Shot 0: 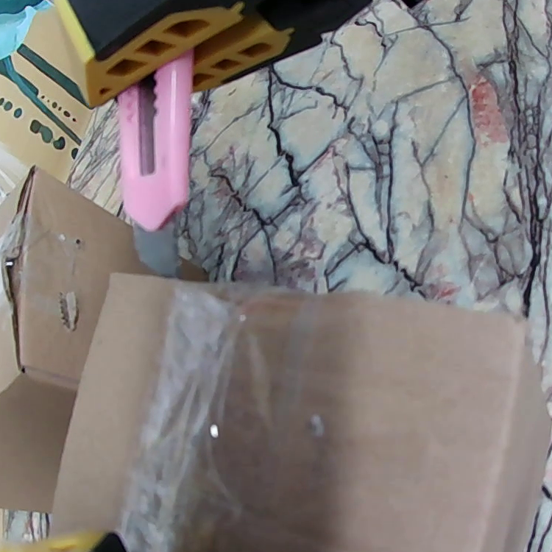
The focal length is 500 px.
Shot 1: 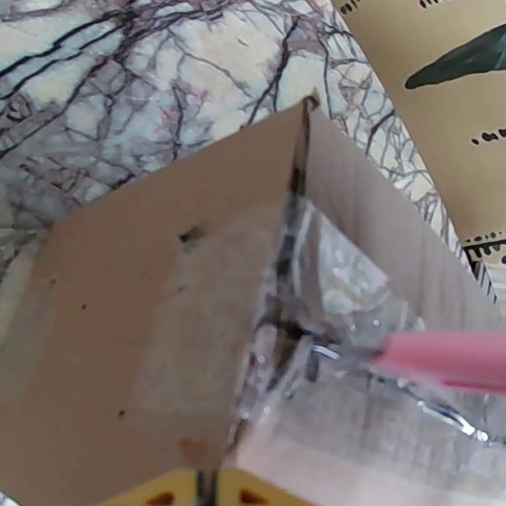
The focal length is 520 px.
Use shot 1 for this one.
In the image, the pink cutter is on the right.
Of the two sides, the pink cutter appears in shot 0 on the left.
